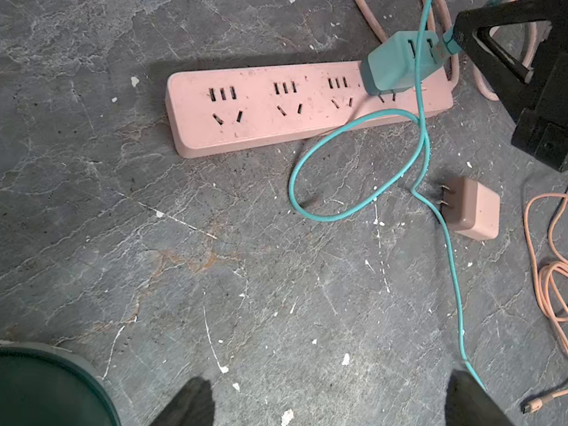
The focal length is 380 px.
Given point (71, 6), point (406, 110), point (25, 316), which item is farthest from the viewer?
point (406, 110)

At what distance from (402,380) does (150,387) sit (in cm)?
17.2

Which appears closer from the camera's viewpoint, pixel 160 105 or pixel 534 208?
pixel 160 105

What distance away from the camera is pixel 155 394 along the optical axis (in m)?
0.22

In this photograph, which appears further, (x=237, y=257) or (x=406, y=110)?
(x=406, y=110)

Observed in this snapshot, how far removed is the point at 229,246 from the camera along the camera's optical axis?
0.25 m

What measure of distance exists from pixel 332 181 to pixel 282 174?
0.04m

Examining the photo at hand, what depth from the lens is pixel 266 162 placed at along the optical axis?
0.869 ft

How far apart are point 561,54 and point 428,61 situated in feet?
0.31

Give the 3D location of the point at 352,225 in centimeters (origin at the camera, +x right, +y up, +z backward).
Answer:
(5.3, -0.8, -28.4)

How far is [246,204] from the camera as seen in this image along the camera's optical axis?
0.26m

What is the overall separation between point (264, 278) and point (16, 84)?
170mm

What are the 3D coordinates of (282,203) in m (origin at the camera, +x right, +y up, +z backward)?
(0.000, 0.007, -0.265)

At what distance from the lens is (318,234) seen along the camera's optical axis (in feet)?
0.90

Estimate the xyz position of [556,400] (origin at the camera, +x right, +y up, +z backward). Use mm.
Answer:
(258, -166, -345)

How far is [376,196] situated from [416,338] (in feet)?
0.35

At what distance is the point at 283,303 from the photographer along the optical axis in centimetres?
25.6

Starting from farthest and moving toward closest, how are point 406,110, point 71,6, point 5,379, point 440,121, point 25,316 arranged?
point 440,121
point 406,110
point 71,6
point 25,316
point 5,379

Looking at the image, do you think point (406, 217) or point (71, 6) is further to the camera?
point (406, 217)

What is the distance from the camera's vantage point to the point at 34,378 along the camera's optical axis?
13.6 centimetres

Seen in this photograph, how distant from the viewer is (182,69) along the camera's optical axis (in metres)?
0.25

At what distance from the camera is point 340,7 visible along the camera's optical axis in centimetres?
31.0

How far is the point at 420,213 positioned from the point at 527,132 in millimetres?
140
